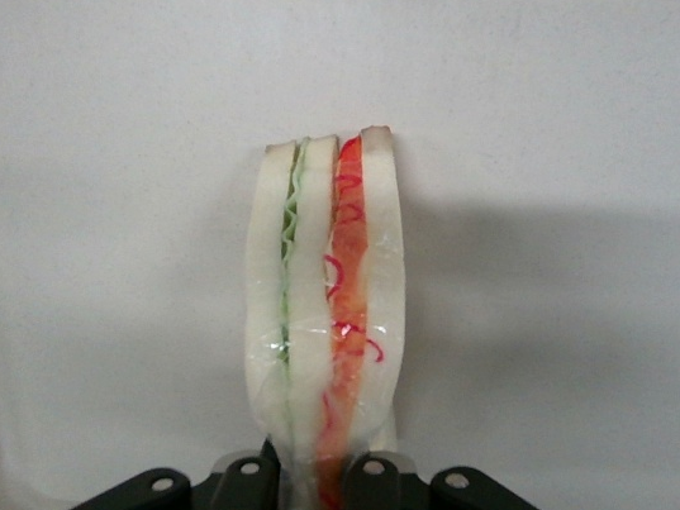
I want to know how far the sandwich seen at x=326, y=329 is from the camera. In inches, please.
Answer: 5 inches.
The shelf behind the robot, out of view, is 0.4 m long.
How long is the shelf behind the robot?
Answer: 0.4 m
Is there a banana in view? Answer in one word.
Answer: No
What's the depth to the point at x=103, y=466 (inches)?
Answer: 10 inches.
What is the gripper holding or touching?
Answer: It is holding a wrapped sandwich.
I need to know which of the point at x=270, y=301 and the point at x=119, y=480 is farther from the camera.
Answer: The point at x=119, y=480.
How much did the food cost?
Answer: The photo doesn't show a price, so I can't tell.
